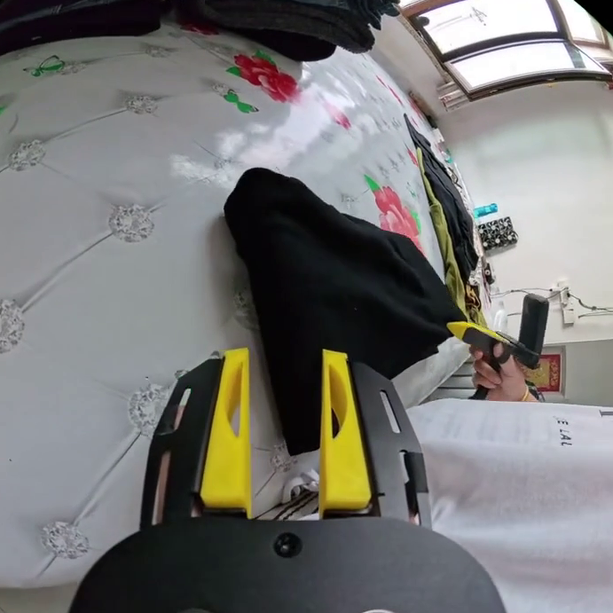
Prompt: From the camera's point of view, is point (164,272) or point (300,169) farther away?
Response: It's point (300,169).

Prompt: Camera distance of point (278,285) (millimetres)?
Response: Approximately 180mm.

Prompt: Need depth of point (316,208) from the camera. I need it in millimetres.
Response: I'd say 204mm.

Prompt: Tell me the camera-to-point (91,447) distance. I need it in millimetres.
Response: Close to 93mm.

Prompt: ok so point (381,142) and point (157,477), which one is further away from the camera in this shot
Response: Point (381,142) lies farther out.

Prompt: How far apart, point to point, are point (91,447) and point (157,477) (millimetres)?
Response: It comes to 91mm.

